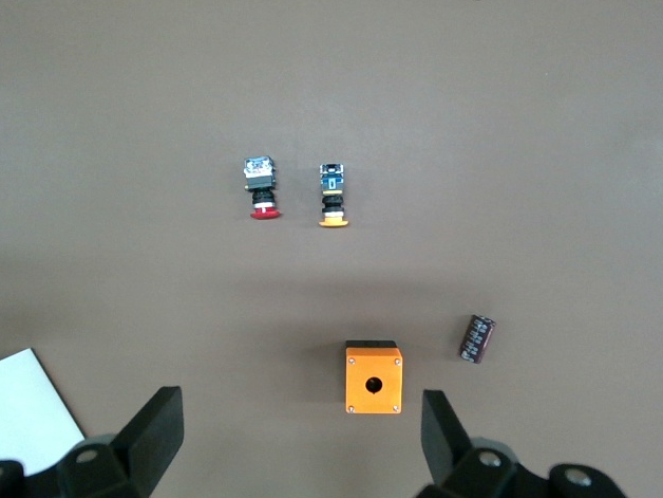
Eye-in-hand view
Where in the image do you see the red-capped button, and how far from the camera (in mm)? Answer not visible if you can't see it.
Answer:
(263, 188), 538 millimeters
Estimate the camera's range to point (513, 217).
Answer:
The distance between the lens and point (513, 217) is 559 millimeters.
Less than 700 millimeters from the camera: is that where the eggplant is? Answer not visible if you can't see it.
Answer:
not visible
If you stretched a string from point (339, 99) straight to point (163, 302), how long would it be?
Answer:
The segment joining point (339, 99) and point (163, 302) has a length of 374 millimeters.
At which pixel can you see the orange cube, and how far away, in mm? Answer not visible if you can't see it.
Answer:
(373, 379), 536 millimeters
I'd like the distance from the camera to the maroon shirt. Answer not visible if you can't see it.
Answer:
not visible
